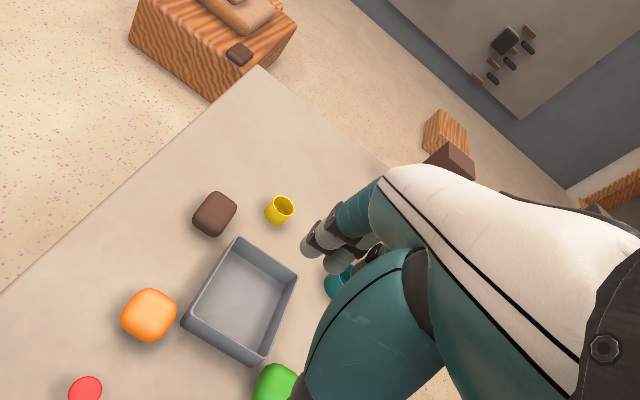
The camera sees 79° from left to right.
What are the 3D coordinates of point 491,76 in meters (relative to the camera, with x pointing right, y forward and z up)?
(2.247, 5.095, 1.618)

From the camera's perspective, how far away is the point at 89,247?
2.211 ft

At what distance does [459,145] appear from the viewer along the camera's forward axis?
3.78 m

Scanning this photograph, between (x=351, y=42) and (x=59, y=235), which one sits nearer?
(x=59, y=235)

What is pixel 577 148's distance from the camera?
5.64 meters

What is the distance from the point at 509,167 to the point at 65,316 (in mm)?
5398

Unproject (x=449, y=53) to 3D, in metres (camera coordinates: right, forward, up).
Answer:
(1.714, 5.148, 1.939)

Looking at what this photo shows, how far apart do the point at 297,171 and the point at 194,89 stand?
1.54 meters

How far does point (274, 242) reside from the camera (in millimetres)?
921

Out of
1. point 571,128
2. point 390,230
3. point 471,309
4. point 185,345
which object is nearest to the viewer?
point 471,309

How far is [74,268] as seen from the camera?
2.105 feet

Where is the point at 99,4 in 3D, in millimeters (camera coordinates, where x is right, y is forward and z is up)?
(-1323, 2334, 1173)

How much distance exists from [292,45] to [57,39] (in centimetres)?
193.9

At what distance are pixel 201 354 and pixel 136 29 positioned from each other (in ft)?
7.03

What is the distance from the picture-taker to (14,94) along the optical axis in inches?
66.78

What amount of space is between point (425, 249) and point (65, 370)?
652 mm

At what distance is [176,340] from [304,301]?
29.5 centimetres

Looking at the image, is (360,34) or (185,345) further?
(360,34)

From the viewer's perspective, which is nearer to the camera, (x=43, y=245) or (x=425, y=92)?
(x=43, y=245)

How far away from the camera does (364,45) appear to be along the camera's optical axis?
4.56 meters

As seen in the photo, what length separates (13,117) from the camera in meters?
1.64

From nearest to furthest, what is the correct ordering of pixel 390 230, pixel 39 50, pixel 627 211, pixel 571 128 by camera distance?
pixel 390 230
pixel 39 50
pixel 627 211
pixel 571 128

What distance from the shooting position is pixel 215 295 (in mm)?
754
